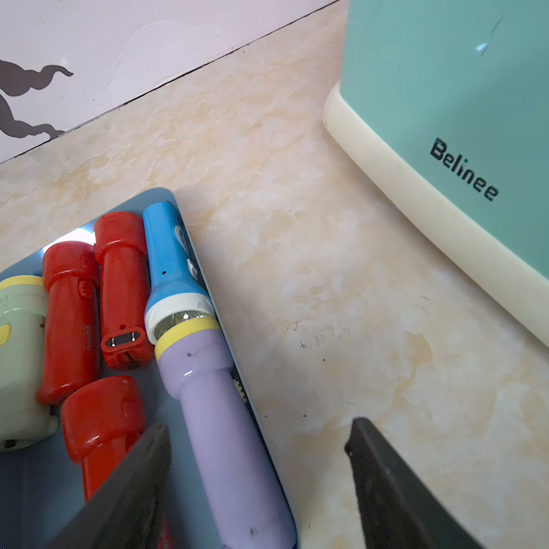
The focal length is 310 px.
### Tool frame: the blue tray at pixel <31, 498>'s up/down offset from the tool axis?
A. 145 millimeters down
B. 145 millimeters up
A

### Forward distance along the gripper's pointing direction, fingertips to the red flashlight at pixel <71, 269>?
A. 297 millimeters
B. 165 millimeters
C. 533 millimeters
B

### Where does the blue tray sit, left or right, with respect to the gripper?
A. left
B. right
A

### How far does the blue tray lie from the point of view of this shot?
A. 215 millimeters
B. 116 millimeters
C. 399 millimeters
A

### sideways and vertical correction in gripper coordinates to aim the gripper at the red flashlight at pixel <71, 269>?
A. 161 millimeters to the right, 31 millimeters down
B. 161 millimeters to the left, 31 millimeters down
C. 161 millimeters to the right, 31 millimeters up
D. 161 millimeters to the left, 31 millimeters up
B

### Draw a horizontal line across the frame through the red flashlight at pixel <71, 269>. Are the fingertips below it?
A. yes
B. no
A

